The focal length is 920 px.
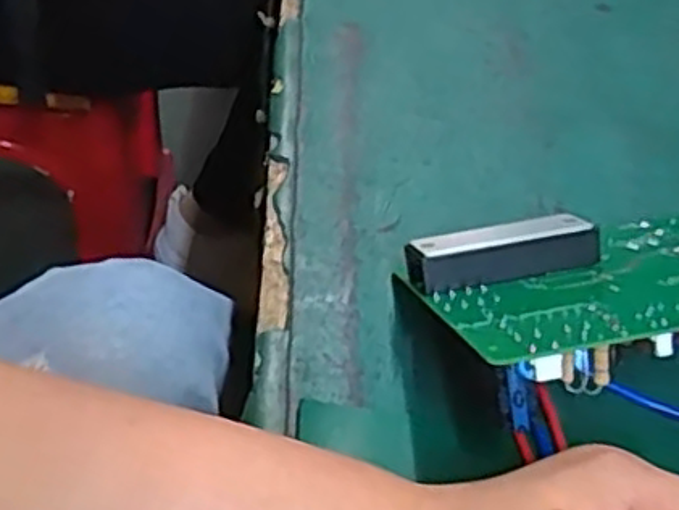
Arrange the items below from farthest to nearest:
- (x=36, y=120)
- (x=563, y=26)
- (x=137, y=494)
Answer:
(x=36, y=120) → (x=563, y=26) → (x=137, y=494)

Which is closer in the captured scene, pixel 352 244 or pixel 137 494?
pixel 137 494

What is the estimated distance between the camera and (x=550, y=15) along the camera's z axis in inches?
24.79

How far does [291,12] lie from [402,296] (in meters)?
0.236

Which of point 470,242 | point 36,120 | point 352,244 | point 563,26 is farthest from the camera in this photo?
point 36,120

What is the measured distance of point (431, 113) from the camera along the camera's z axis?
546 mm

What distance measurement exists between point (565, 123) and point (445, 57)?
8.4cm

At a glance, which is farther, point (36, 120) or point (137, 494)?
point (36, 120)

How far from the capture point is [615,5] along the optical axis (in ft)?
2.128

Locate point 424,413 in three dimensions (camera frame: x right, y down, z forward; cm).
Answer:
(3.7, 6.9, 41.5)

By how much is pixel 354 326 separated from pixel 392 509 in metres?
0.124

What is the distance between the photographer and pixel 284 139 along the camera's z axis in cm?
51.0

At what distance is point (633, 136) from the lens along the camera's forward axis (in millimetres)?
566

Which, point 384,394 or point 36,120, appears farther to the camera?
point 36,120

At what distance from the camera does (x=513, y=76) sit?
583 mm

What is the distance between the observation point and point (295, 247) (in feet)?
1.512

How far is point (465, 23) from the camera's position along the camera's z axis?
0.609m

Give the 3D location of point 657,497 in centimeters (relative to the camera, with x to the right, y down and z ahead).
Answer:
(10.2, 7.8, 31.2)

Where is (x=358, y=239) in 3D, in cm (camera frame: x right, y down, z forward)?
(0.9, -0.8, 47.4)

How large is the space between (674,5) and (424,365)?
368 millimetres

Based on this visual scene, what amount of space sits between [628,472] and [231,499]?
0.132 metres

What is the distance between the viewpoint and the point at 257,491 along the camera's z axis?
0.324 metres

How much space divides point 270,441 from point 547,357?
0.105 meters
